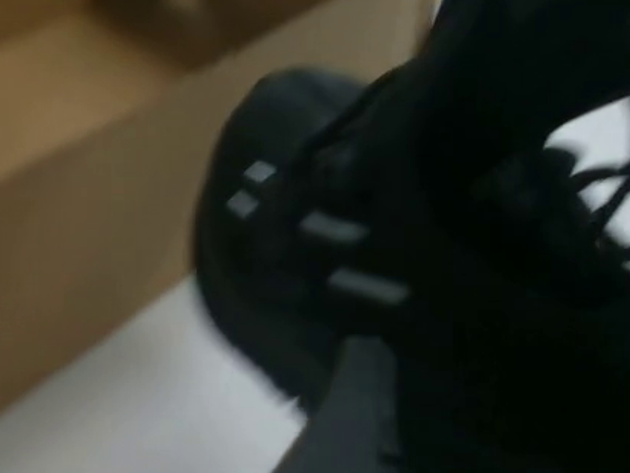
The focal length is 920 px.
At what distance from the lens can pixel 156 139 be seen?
35.7 cm

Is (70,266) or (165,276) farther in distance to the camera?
(165,276)

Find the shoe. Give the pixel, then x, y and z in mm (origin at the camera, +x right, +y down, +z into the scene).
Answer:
[347,263], at (8, 6, 221)

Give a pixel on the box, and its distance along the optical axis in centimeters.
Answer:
[12, 263], 33.7 centimeters

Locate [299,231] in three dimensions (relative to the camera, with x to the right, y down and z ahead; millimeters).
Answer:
(-4, -1, 229)

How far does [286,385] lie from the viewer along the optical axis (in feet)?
0.759

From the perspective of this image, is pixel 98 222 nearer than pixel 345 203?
No

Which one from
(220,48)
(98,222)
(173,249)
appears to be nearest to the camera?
(98,222)

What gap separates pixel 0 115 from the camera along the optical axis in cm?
50.9

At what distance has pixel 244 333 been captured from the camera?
0.239 m

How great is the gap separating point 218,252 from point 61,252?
13.2 cm

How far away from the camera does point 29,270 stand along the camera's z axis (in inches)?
13.71

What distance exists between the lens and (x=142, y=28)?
57.5cm

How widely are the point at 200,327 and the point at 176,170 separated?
3.56 inches

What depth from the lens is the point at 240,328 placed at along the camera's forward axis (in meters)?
0.240

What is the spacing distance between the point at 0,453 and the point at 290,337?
8.40 inches

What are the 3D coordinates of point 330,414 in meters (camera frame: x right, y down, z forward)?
(0.002, 0.018, 0.092)

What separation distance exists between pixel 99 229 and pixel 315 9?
0.128 meters

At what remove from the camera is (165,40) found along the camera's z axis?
56.9 cm
